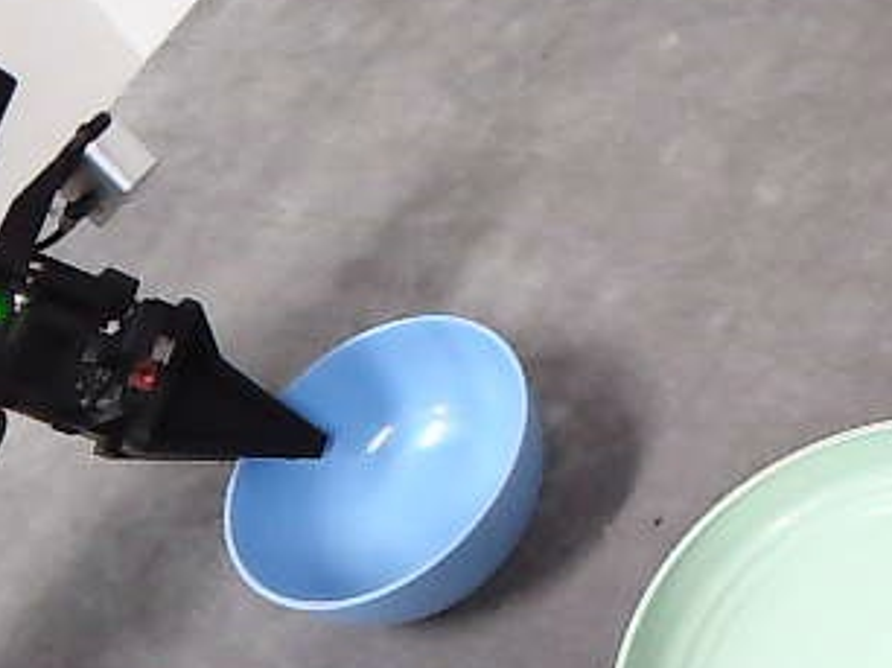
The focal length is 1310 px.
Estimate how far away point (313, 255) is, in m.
0.683
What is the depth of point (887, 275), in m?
0.519
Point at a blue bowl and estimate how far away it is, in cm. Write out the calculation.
Location: (386, 529)
Opposite edges: (308, 611), (487, 330)
Span in the image = √((487 - 308)² + (611 - 330)²) = 333 px
Physical span ≈ 12.8 cm
Depth = focal length · physical span / span in the image = 1310 · 12.8 / 333 = 50.4 cm
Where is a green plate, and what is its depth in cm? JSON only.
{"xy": [890, 651], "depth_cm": 42.5}
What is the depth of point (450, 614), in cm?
51.5
